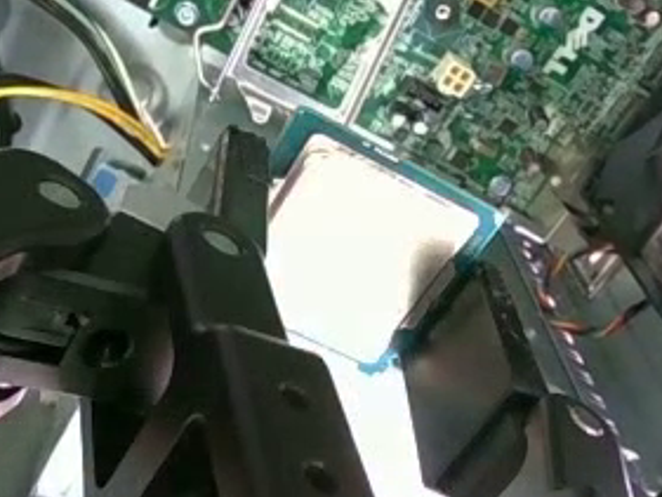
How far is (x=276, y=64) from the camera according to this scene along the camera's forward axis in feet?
1.093

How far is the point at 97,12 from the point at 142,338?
0.809ft

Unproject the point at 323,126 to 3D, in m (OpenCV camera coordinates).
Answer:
(-0.001, -0.018, 0.140)

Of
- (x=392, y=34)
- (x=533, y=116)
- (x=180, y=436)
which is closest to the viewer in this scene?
(x=180, y=436)

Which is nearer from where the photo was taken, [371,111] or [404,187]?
[404,187]

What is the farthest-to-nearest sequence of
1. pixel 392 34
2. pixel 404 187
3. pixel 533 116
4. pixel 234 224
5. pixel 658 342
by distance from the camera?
pixel 533 116, pixel 392 34, pixel 658 342, pixel 404 187, pixel 234 224

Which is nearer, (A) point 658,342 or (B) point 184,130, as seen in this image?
(A) point 658,342

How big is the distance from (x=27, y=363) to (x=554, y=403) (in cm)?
6.6

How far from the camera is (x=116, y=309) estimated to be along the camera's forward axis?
0.105 m

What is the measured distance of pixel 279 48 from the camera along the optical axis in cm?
33.1

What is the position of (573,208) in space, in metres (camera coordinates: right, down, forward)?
(0.085, -0.014, 0.332)

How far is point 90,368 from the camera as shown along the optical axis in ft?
0.350

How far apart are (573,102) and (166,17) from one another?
0.149 m

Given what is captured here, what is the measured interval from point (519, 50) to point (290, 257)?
0.677ft

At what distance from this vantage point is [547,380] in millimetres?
126

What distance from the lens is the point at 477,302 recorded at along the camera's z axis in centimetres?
14.5

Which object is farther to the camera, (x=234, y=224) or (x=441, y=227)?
(x=441, y=227)

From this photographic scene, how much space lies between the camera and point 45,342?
0.104 metres

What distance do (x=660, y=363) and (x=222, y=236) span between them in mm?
196

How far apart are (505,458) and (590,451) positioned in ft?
0.044

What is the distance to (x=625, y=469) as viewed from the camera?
0.113 m

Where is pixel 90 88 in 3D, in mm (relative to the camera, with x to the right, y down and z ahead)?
(-89, -59, 343)

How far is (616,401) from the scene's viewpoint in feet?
0.918
